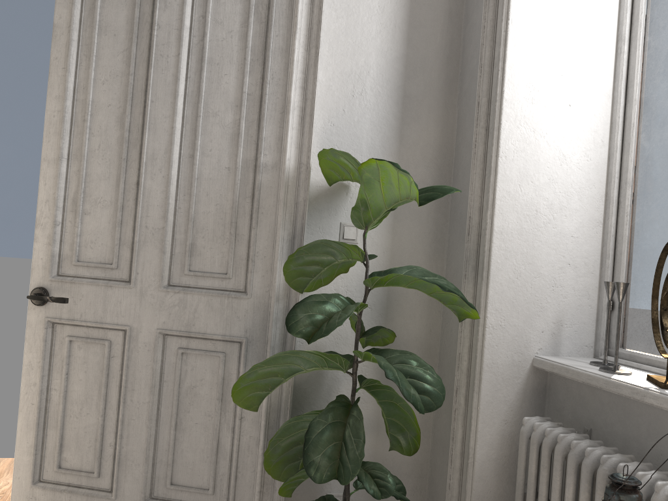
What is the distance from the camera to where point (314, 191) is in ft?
7.49

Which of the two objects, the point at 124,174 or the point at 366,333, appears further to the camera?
the point at 124,174

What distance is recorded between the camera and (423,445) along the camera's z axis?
7.87ft

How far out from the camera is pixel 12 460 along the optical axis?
319 centimetres

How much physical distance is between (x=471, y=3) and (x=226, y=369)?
1789 millimetres

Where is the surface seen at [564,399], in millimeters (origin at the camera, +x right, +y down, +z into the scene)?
(808, 505, 2027)

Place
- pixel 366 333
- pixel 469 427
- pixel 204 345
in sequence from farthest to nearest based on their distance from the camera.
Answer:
pixel 204 345
pixel 469 427
pixel 366 333

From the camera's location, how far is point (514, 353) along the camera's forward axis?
6.86 ft

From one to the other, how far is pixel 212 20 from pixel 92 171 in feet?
2.60

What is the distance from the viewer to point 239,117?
2314 millimetres

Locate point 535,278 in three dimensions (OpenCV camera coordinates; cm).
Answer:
(74, 8, 211)

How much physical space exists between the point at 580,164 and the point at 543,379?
810 millimetres

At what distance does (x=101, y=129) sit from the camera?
2.41m

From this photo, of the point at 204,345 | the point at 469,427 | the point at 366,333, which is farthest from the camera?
the point at 204,345

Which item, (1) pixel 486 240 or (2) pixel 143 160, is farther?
(2) pixel 143 160

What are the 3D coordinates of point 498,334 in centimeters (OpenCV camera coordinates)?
(59, 28, 208)

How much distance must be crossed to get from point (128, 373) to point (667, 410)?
190 cm

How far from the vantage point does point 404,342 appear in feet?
7.80

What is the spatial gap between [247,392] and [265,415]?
0.25 m

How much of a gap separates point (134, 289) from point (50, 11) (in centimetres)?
4045

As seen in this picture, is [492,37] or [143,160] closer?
[492,37]

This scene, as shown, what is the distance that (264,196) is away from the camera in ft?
7.43

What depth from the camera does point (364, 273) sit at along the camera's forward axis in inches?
91.8
